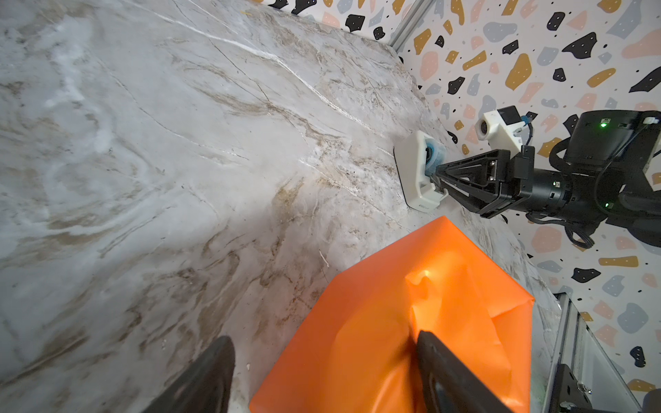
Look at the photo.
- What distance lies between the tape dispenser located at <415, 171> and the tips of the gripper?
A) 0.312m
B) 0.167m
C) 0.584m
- A
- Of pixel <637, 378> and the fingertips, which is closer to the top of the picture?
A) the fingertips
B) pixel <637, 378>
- A
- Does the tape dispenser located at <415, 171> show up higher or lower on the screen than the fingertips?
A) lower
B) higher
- B
